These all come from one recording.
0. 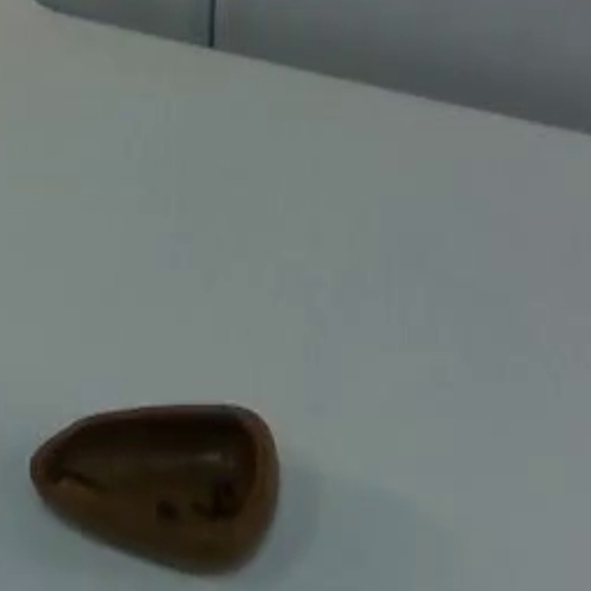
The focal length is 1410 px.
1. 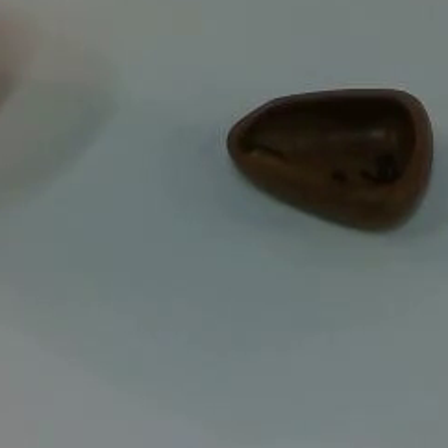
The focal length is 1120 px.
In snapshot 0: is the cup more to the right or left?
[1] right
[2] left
[2]
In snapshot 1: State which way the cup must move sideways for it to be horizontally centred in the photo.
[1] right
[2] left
[2]
